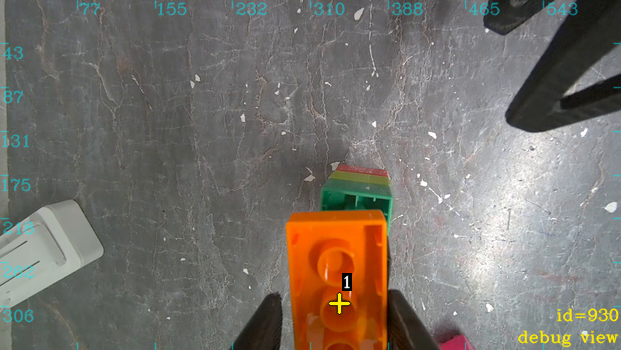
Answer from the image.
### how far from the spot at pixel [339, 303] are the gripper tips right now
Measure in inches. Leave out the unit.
0.4

